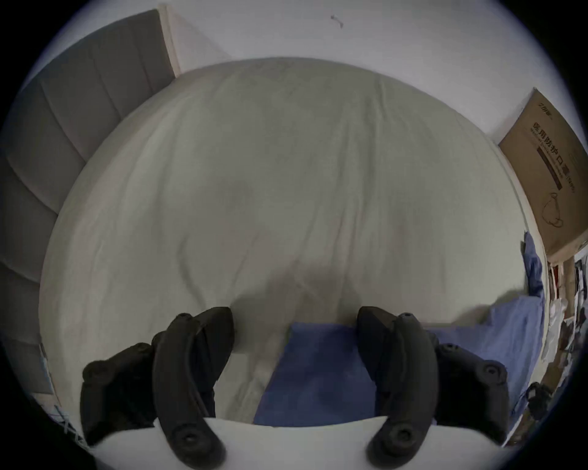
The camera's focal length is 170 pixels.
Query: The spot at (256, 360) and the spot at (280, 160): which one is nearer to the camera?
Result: the spot at (256, 360)
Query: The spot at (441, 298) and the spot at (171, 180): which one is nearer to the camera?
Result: the spot at (441, 298)
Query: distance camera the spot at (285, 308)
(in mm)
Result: 99 mm
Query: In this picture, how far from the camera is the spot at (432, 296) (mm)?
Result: 103 mm
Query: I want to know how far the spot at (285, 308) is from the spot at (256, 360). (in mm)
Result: 38 mm
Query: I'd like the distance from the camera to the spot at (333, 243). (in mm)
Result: 118 mm
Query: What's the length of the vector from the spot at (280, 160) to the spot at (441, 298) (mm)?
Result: 184 mm
